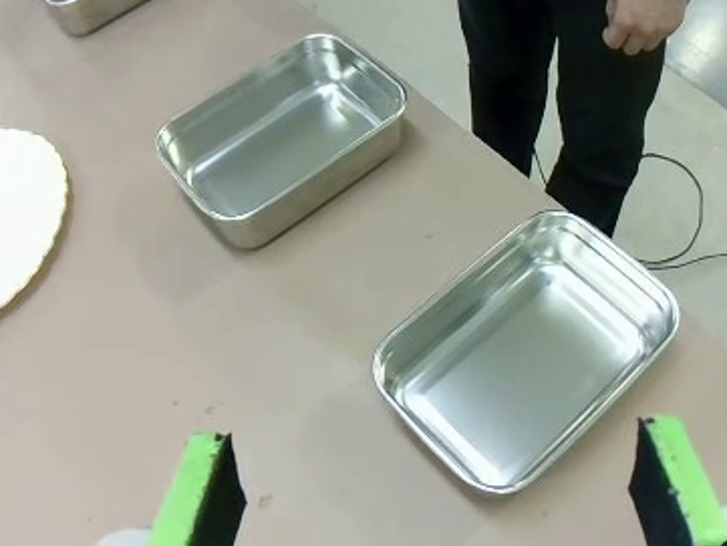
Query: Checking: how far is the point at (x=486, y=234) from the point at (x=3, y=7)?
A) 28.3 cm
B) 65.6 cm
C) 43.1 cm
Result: B) 65.6 cm
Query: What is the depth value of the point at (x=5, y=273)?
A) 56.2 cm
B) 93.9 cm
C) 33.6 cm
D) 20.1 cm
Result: A) 56.2 cm
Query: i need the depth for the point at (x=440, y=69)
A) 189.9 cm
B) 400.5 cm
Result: A) 189.9 cm
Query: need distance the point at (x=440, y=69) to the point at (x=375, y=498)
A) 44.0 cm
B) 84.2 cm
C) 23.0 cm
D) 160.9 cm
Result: D) 160.9 cm
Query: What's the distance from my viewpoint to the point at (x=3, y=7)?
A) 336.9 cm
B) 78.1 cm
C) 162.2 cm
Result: B) 78.1 cm
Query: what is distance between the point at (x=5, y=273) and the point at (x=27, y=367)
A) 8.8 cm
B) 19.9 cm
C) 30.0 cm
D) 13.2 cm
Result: A) 8.8 cm
